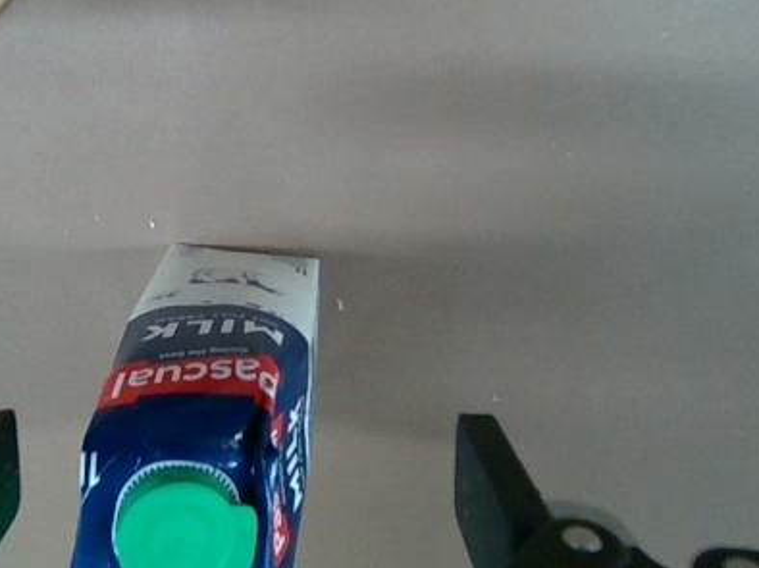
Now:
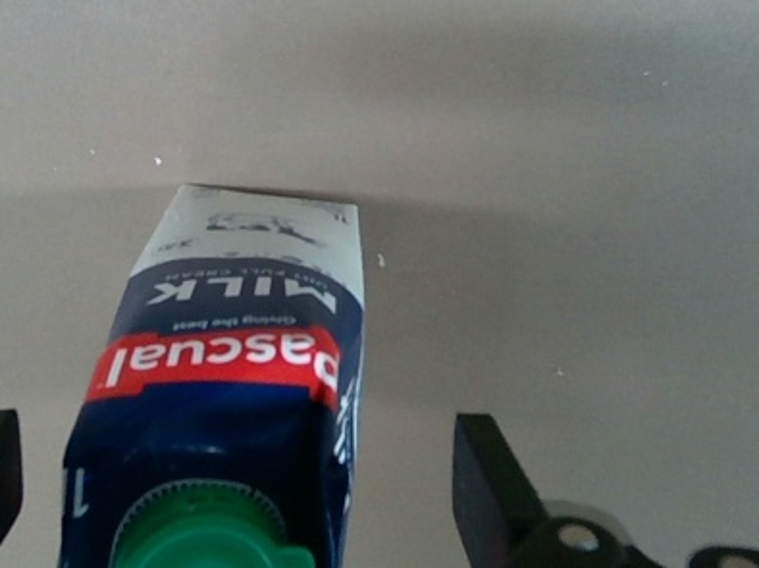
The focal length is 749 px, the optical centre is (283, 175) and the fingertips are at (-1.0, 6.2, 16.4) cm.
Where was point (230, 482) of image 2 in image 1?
[198, 463]
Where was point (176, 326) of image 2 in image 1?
[162, 355]
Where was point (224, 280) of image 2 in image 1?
[199, 322]
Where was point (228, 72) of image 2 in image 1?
[209, 150]
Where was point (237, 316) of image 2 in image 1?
[206, 348]
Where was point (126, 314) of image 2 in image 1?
[125, 348]
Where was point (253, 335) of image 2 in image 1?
[216, 361]
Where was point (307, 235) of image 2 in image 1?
[269, 286]
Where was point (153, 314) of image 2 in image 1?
[145, 347]
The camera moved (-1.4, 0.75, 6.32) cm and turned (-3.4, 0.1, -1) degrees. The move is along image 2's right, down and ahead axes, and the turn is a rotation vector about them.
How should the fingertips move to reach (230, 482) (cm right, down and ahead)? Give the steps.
Match in image 1: (198, 463)
Lens distortion: small
Without the rotation = (198, 463) rotated by (3.4, -0.1, 1) degrees = (194, 412)
Shift in y = 412 − 482 = -70 px
Pixels from centre = 412 − 175 = 237 px
Depth = (focal length × move down − pixels from centre × move ahead) ÷ shift = (749 × 0.75 − 237 × 6.32) ÷ (-70) = (561.75 − 1497.84) ÷ (-70) = -936.09 ÷ (-70) = 13.4 cm
Right of the camera = (x − centre x) × depth ÷ focal length = (230 − 283) × 13.4 ÷ 749 = -0.9 cm
Down from the camera = (y − centre y) × depth ÷ focal length = (482 − 175) × 13.4 ÷ 749 = 5.5 cm
From the fingertips = (right, down, depth) − fingertips = (-0.9, 5.5, 13.4) − (-1.0, 6.2, 16.4) = (0.1, -0.7, -3.0) cm
Would closing now pinch that exact spot? maybe
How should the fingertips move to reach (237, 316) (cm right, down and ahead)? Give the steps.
Match in image 1: (206, 348)
Lens distortion: small
Without the rotation = (206, 348) rotated by (3.4, -0.1, 1) degrees = (203, 300)
Shift in x = 203 − 237 = -34 px
Pixels from centre = 203 − 283 = -80 px
Depth = (focal length × move right − pixels from centre × move ahead) ÷ shift = (749 × (-1.4) − (-80) × 6.32) ÷ (-34) = (-1048.6 − (-505.6)) ÷ (-34) = -543 ÷ (-34) = 16.0 cm
Right of the camera = (x − centre x) × depth ÷ focal length = (237 − 283) × 16.0 ÷ 749 = -1.0 cm
Down from the camera = (y − centre y) × depth ÷ focal length = (316 − 175) × 16.0 ÷ 749 = 3.0 cm
From the fingertips = (right, down, depth) − fingertips = (-1.0, 3.0, 16.0) − (-1.0, 6.2, 16.4) = (0.0, -3.2, -0.4) cm
Would closing now pinch that exact spot? no
